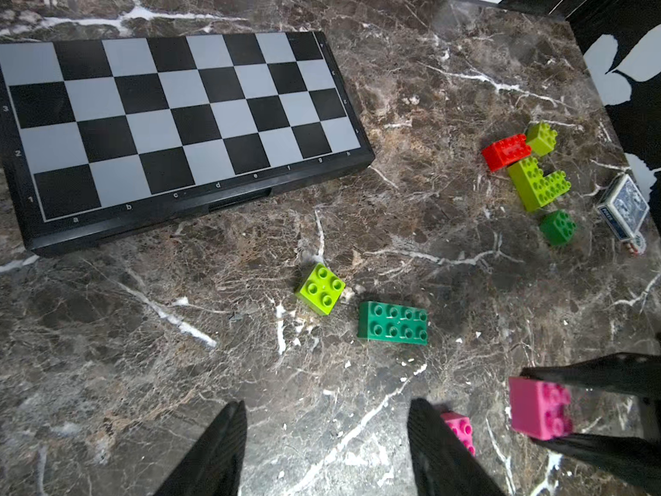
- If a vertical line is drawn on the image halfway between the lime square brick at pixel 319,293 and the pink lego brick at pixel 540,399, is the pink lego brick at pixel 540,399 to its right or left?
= right
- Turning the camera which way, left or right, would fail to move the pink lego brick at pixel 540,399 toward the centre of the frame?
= left
